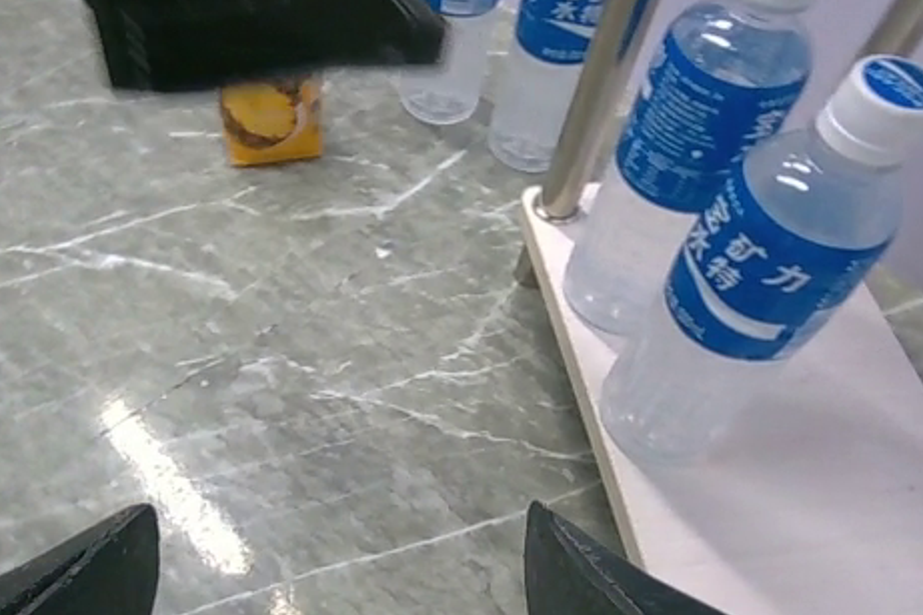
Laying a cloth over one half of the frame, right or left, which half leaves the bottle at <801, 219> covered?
right
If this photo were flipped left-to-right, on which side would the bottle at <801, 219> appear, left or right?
left
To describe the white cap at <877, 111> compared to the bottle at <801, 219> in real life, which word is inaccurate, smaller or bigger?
bigger
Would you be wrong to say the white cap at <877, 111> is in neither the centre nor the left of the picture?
no
